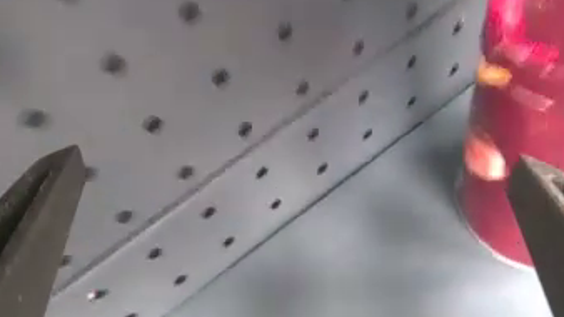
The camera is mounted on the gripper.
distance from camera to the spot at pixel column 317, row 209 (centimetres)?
24.0 centimetres.
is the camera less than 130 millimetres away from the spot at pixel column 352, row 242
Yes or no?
No.
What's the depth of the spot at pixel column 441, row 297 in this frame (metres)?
0.204 metres.
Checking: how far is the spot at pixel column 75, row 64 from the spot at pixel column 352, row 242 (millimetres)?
133 millimetres.
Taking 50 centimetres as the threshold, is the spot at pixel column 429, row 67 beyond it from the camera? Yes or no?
No.
